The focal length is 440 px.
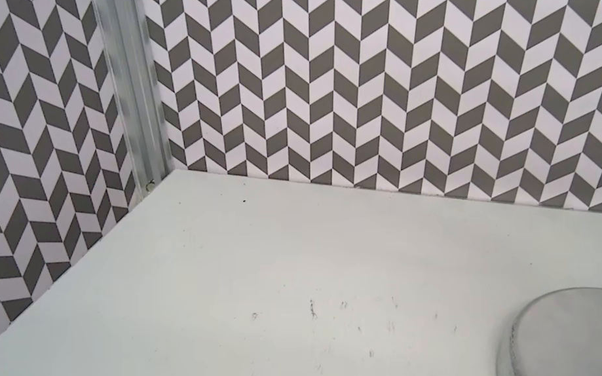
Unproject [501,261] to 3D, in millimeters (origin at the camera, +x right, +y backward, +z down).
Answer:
(166, -359, 58)

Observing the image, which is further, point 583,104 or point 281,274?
point 583,104

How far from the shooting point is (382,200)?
446 millimetres

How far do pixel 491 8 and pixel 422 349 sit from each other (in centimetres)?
28.6

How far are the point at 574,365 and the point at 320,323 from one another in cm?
15.4

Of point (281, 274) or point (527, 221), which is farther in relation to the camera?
point (527, 221)

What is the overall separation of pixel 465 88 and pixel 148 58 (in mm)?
321

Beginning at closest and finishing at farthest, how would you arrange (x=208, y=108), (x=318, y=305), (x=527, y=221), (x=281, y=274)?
(x=318, y=305)
(x=281, y=274)
(x=527, y=221)
(x=208, y=108)

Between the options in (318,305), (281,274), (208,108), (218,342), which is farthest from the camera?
(208,108)

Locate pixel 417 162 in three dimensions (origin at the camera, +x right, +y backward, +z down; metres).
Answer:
(0.126, -0.472, -0.023)

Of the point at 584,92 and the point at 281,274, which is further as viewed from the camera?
the point at 584,92

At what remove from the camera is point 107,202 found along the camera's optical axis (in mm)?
469

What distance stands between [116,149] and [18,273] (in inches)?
6.35

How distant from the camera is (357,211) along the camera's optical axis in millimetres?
430

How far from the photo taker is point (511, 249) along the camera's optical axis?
374 mm

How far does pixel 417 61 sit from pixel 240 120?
193 millimetres

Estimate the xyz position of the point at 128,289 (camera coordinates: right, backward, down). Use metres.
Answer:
(-0.132, -0.336, 0.075)

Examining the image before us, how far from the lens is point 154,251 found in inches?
14.90

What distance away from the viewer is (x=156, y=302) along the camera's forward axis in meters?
0.32

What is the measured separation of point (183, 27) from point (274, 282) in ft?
0.88

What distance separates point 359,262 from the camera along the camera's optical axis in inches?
14.30

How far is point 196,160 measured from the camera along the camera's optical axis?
0.52 meters

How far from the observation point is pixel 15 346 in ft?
0.95
